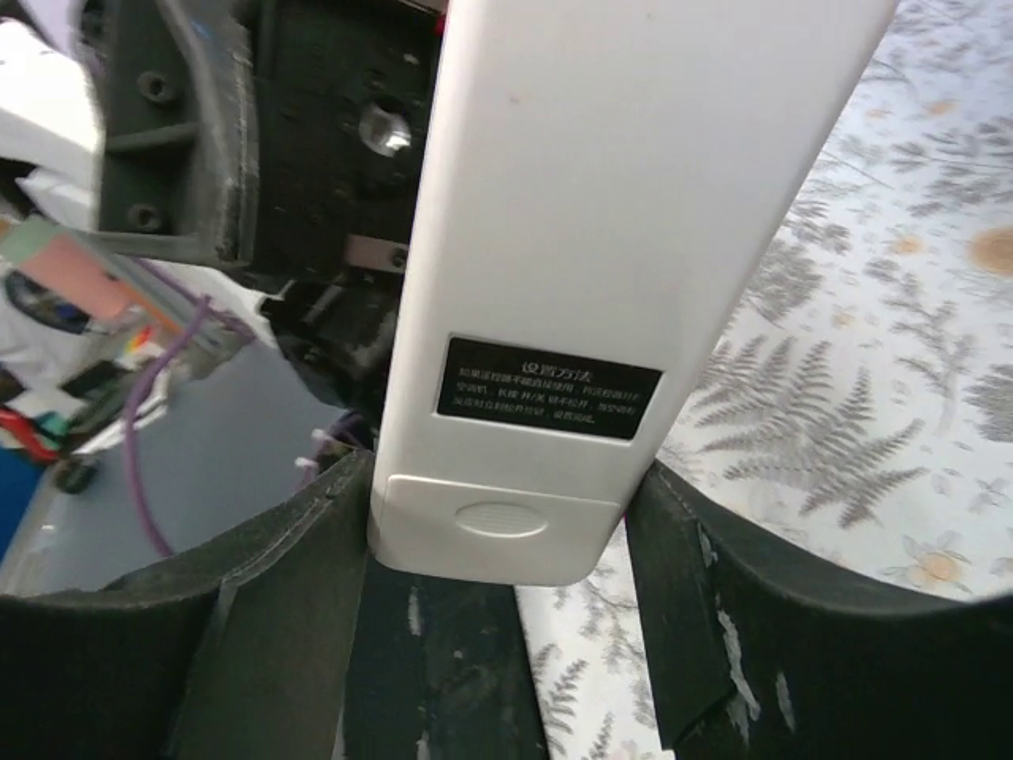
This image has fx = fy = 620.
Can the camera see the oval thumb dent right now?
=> Yes
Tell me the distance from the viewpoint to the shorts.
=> I can't tell, because I don't see any shorts.
